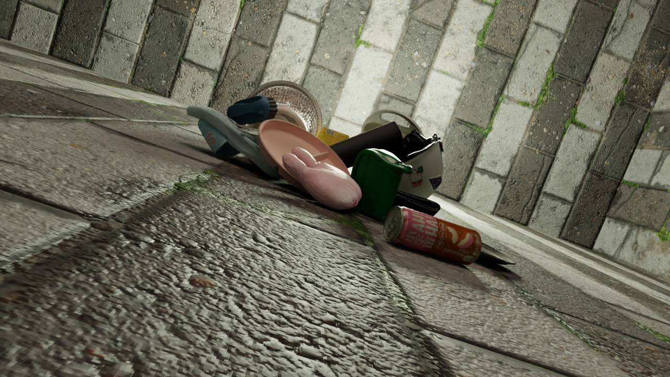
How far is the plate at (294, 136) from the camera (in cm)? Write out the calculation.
Edge pixels: (271, 119), (348, 176)
True span parallel to the image plane ≈ 19.6 cm
Span in pixels = √((348 - 271)² + (176 - 119)²) = 96 px
Focal length ≈ 480 px
Distance from the camera = focal length · true span / span in pixels = 480 · 19.6 / 96 = 98.0 cm
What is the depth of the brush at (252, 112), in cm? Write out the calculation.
Edge pixels: (227, 115), (277, 104)
True span parallel to the image plane ≈ 11.1 cm
Span in pixels = √((277 - 227)² + (115 - 104)²) = 51 px
Distance from the camera = focal length · true span / span in pixels = 480 · 11.1 / 51 = 104.5 cm
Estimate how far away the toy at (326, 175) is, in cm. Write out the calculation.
Edge pixels: (282, 161), (361, 198)
True span parallel to the image plane ≈ 15.9 cm
Span in pixels = √((361 - 282)² + (198 - 161)²) = 87 px
Distance from the camera = focal length · true span / span in pixels = 480 · 15.9 / 87 = 87.7 cm
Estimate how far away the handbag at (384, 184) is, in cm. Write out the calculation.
Edge pixels: (391, 152), (358, 211)
True span parallel to the image plane ≈ 13.1 cm
Span in pixels = √((391 - 358)² + (211 - 152)²) = 68 px
Distance from the camera = focal length · true span / span in pixels = 480 · 13.1 / 68 = 92.5 cm
